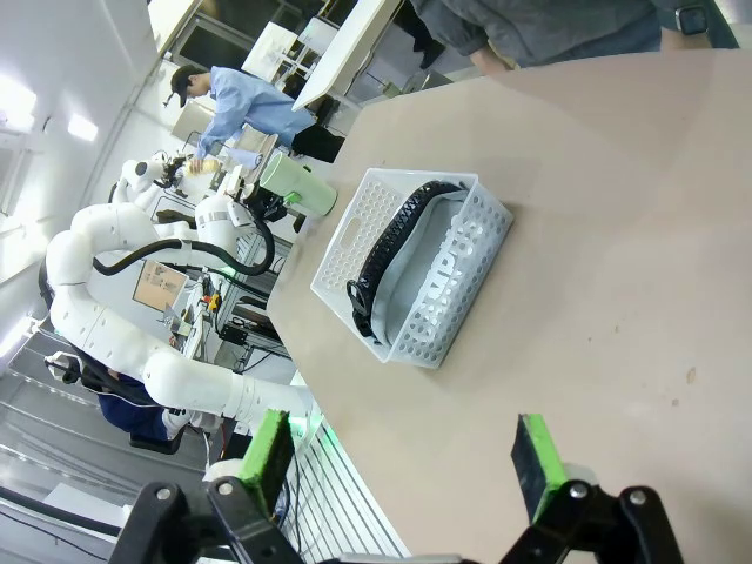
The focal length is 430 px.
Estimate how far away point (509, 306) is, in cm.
41.2
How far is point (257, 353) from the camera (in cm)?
234.6
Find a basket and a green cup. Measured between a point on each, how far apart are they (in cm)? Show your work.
Basket: at (476, 234), depth ≈ 43.4 cm
Green cup: at (286, 176), depth ≈ 88.3 cm
Offset in the image plane ≈ 35.4 cm
Depth offset = 88.3 − 43.4 = 44.9 cm
Distance = √(offset in the image plane² + depth offset²) = √(35.4² + 44.9²) = 57.2 cm
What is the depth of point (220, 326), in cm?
209.8
